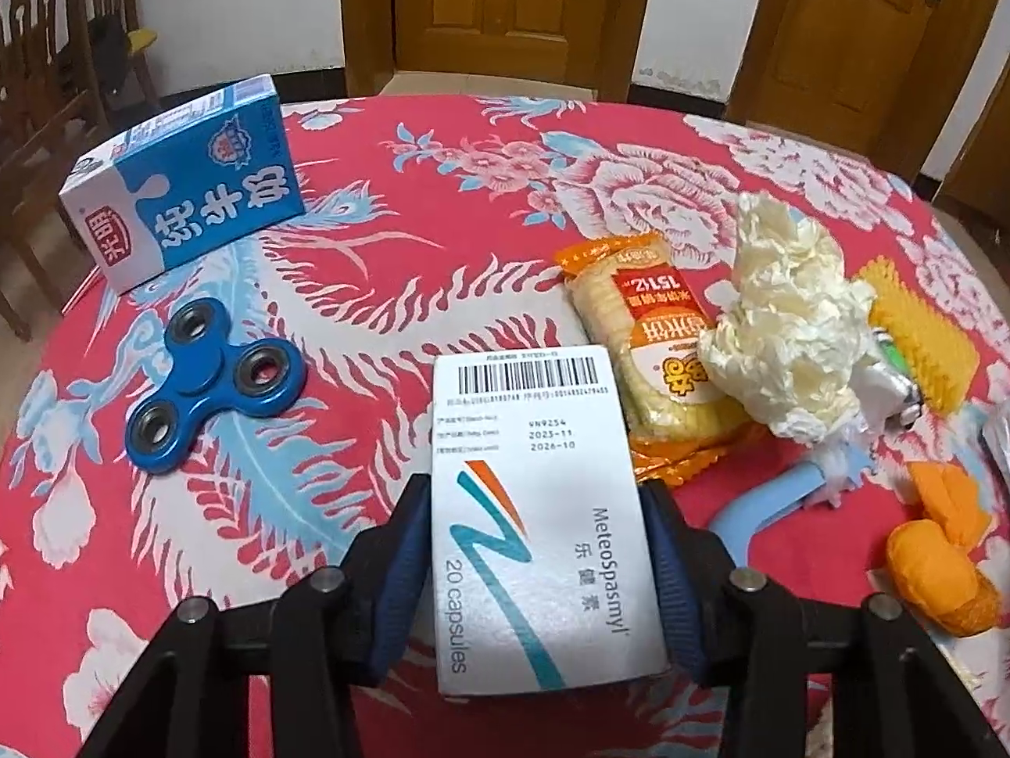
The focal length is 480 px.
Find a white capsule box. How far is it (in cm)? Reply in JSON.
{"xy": [534, 505], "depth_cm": 10.7}
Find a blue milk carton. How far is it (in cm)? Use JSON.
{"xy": [185, 200], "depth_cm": 15.6}
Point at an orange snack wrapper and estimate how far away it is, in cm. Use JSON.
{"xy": [645, 339], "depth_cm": 14.2}
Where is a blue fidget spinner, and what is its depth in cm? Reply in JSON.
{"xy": [213, 386], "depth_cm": 13.2}
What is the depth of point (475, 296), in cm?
17.5
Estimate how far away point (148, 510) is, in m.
0.111
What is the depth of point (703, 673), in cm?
6.4
